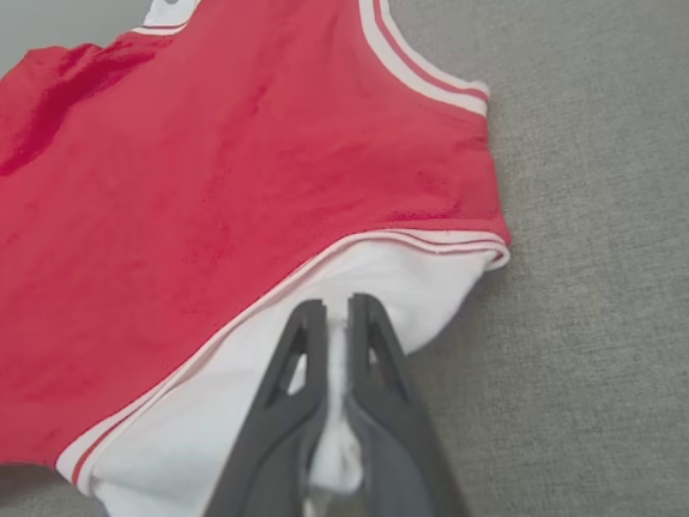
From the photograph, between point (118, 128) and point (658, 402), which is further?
point (118, 128)

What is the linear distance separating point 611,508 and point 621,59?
0.16m

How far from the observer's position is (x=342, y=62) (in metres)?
0.28

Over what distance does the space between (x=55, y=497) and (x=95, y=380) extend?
49 mm

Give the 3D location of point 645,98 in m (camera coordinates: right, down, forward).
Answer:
(0.106, -0.057, 0.210)

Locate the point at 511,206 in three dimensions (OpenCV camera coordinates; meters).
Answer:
(0.058, -0.018, 0.208)

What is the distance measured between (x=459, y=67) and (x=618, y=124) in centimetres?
7.5

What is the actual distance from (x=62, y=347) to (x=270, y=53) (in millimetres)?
175

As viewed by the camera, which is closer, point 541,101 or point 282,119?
point 541,101

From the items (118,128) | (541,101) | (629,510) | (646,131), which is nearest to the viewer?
(629,510)

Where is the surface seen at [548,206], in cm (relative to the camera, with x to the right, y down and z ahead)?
(6.9, -1.8, 20.2)

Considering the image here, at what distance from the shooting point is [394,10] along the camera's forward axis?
0.30 meters

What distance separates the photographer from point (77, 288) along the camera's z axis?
0.28 metres

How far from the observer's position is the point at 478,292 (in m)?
0.20

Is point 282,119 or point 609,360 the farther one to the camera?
point 282,119

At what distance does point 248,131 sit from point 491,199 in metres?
0.13

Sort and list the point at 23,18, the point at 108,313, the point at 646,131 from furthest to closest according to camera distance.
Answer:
the point at 23,18, the point at 108,313, the point at 646,131

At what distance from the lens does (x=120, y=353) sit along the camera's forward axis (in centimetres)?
23.8

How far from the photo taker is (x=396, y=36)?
0.28 metres

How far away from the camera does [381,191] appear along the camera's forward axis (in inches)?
8.75

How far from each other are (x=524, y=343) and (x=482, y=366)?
0.01m

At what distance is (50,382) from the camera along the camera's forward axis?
248 millimetres

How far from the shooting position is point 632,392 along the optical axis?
164 mm
